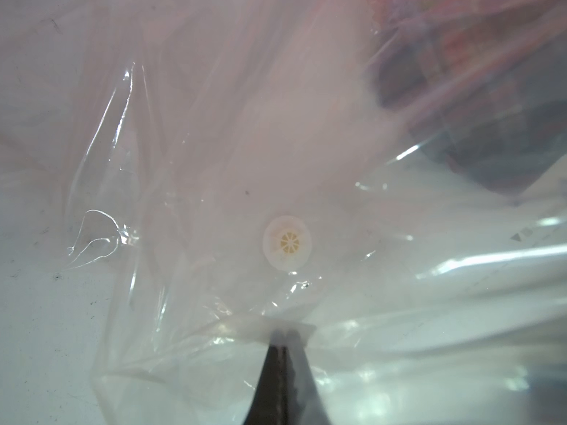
Operator: distance camera the spot at pixel [92, 358]
(Unit: cm)
Robot: 20.9 centimetres
Operator: What distance separates the spot at pixel [96, 404] from the camera, in cm?
Robot: 20.7 centimetres
Operator: I need the actual distance from the spot at pixel [264, 401] to the spot at pixel [0, 118], not the on-screen one. (Unit: cm)
Robot: 31.2 centimetres
Operator: The spot at pixel [264, 401] and the spot at pixel [46, 88]: which one is nearer to the camera?
Robot: the spot at pixel [264, 401]
Operator: Is it the case that the spot at pixel [300, 356] lies farther from the camera than the spot at pixel [56, 277]? (yes/no)
Robot: no
Operator: How far from the camera would you say the spot at pixel [0, 118] is, in cm?
Robot: 21.1 centimetres
